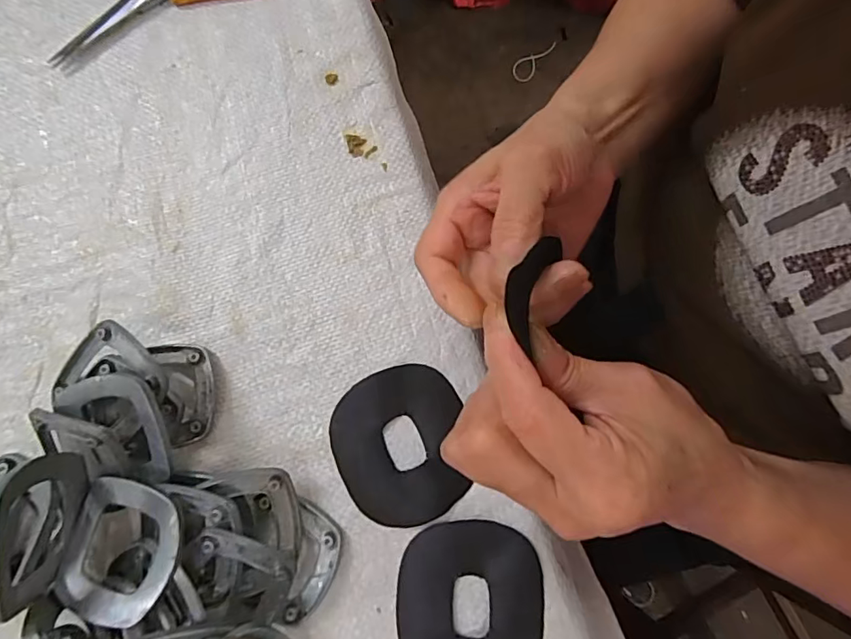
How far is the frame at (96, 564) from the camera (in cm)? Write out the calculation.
Edges: (148, 486), (97, 627)
Real span ≈ 7.1 cm
Span in pixels = √((148 - 97)² + (627 - 486)²) = 150 px
Focal length ≈ 500 px
Depth = focal length · real span / span in pixels = 500 · 7.1 / 150 = 23.7 cm
